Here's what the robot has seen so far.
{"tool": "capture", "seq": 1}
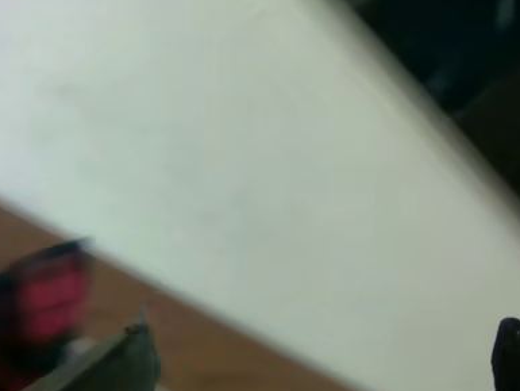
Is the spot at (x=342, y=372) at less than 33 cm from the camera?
no
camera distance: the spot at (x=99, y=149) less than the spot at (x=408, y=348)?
yes
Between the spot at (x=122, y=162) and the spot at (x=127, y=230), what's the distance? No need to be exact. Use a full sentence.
The distance of the spot at (x=122, y=162) from the spot at (x=127, y=230) is about 9 cm.
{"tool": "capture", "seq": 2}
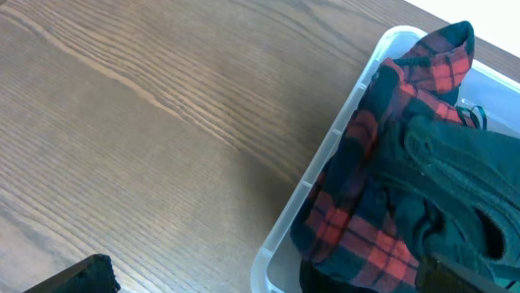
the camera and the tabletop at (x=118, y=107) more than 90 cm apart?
no
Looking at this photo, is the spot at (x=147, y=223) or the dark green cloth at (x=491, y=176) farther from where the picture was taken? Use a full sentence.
Between the spot at (x=147, y=223) and the dark green cloth at (x=491, y=176), the more distant from the lens is the spot at (x=147, y=223).
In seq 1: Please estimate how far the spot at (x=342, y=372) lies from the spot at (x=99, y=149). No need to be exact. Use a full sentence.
The Euclidean distance from the spot at (x=342, y=372) to the spot at (x=99, y=149) measures 49 cm.
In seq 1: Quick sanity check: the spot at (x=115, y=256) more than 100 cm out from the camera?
no
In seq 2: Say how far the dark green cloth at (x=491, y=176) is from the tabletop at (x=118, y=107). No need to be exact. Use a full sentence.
The 3D distance between the dark green cloth at (x=491, y=176) and the tabletop at (x=118, y=107) comes to 38 cm.
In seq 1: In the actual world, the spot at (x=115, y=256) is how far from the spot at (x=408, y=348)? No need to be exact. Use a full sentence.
A string stretched from the spot at (x=115, y=256) to the spot at (x=408, y=348) would measure 46 cm.
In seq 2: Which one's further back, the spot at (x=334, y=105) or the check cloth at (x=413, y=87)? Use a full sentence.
Comparing how far the spot at (x=334, y=105) and the check cloth at (x=413, y=87) are from the camera, the farther is the spot at (x=334, y=105).
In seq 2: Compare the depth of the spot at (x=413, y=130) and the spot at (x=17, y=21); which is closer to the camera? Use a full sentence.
Depth-wise, of the spot at (x=413, y=130) and the spot at (x=17, y=21), the nearer is the spot at (x=413, y=130).
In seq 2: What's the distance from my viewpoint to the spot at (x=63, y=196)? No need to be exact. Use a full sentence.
Seen from the camera, the spot at (x=63, y=196) lies at a depth of 34 cm.
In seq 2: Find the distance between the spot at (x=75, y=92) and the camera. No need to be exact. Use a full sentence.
The spot at (x=75, y=92) appears at a camera distance of 39 cm.
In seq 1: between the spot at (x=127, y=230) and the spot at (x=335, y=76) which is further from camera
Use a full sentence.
As for the spot at (x=127, y=230) and the spot at (x=335, y=76), the farther away is the spot at (x=127, y=230).
